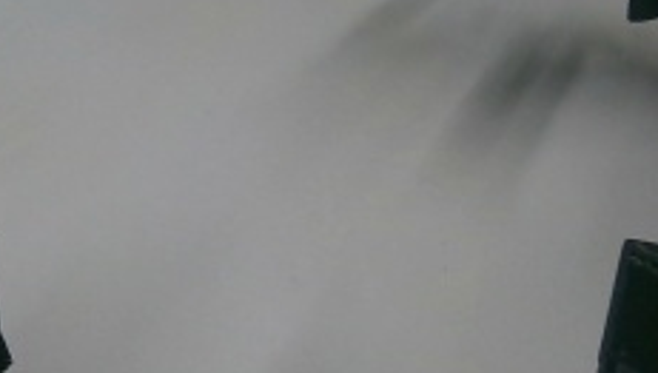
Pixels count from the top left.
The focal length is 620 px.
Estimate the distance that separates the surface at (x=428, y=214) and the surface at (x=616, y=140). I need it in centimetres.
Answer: roughly 14.0 centimeters
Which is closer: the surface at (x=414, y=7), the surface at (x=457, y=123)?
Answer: the surface at (x=457, y=123)
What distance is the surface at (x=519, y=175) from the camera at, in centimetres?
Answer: roughly 32.2 centimeters
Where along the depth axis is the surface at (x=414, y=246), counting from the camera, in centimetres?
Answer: roughly 27.0 centimeters
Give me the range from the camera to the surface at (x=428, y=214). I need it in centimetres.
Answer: roughly 28.6 centimeters
